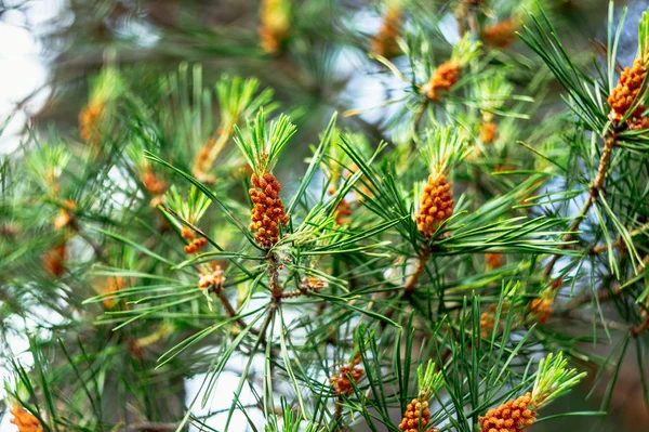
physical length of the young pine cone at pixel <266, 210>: 2.7 centimeters.
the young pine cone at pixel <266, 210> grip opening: 1.2 centimeters.
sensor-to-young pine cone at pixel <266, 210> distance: 40.1 centimeters.
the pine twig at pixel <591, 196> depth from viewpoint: 45.0 centimeters.
